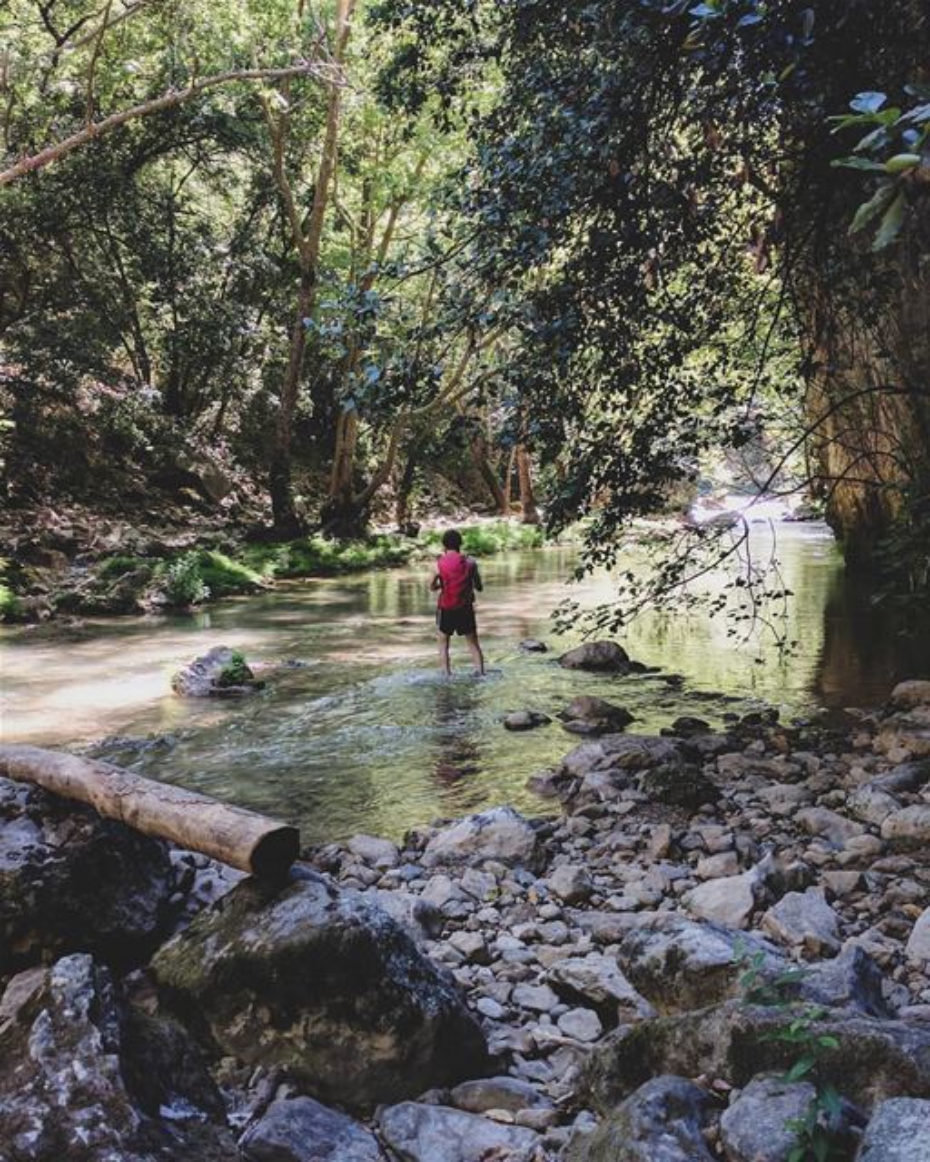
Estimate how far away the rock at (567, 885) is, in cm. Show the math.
Endpoints: (546, 884), (592, 884)
Real size ≈ 22.9 cm
Apparent size = 592 − 546 = 46 px
Focal length ≈ 900 px
Depth = focal length × real size ÷ apparent size = 900 × 22.9 ÷ 46 = 448.0 cm
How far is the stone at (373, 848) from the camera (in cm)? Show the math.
Endpoints: (347, 845), (399, 856)
Real size ≈ 31.5 cm
Apparent size = √((399 − 347)² + (856 − 845)²) = 53 px
Depth = focal length × real size ÷ apparent size = 900 × 31.5 ÷ 53 = 534.9 cm
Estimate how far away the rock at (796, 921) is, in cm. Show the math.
Endpoints: (761, 921), (839, 921)
Real size ≈ 32.7 cm
Apparent size = 839 − 761 = 78 px
Depth = focal length × real size ÷ apparent size = 900 × 32.7 ÷ 78 = 377.3 cm
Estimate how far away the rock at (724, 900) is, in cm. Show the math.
Endpoints: (683, 900), (756, 900)
Real size ≈ 33.3 cm
Apparent size = 756 − 683 = 73 px
Depth = focal length × real size ÷ apparent size = 900 × 33.3 ÷ 73 = 410.5 cm
